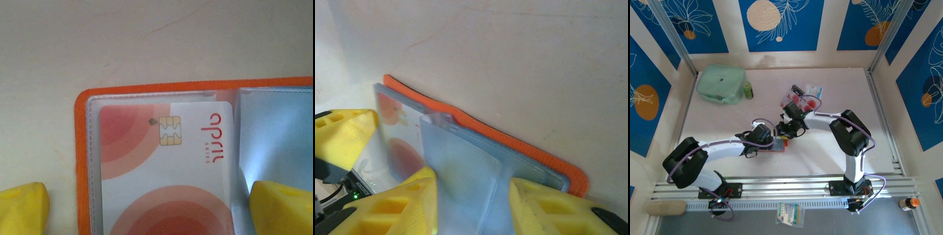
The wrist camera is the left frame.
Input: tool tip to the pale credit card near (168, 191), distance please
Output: 10 mm
